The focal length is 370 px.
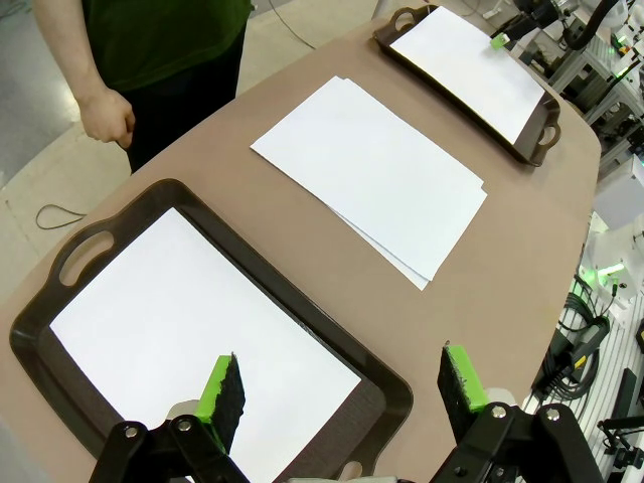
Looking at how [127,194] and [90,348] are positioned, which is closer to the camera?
[90,348]

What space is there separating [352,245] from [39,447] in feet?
1.513

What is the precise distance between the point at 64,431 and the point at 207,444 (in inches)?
14.24

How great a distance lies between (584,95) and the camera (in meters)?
1.792

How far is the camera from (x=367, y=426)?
371 mm

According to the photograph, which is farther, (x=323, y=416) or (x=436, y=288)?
(x=436, y=288)

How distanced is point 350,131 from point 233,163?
0.179 meters

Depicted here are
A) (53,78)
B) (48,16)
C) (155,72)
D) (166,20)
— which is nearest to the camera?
(48,16)

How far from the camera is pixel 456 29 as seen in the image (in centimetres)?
70.6

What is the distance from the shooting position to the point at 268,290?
1.319 ft

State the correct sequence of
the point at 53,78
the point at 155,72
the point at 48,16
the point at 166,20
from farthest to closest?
the point at 53,78, the point at 155,72, the point at 166,20, the point at 48,16

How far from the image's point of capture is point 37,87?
1.425 meters

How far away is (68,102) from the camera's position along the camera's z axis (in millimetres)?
1442

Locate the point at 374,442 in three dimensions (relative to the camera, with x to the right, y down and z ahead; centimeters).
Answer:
(5.9, 21.4, 35.7)

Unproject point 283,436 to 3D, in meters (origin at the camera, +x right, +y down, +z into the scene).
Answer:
(-0.040, 0.200, 0.348)

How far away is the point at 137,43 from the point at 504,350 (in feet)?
2.273

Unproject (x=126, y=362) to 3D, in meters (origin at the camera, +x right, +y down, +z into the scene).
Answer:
(-0.208, 0.124, 0.338)

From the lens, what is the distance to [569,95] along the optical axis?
1.870 meters

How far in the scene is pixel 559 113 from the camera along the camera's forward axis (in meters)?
0.644

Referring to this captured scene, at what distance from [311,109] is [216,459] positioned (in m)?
0.509

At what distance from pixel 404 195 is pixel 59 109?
1817 mm

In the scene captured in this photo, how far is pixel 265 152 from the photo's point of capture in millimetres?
472

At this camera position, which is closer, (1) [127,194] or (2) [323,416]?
(2) [323,416]
